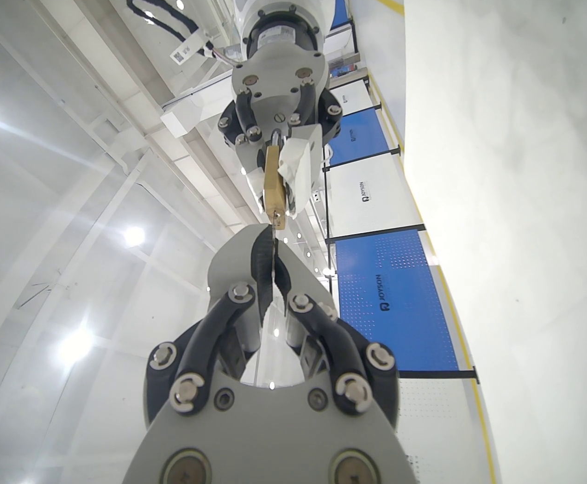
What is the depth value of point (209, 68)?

4295 mm

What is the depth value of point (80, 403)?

1913 mm

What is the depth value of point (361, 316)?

2162 mm

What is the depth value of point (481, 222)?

316 mm

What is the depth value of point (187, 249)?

3378 mm

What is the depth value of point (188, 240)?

3419 mm

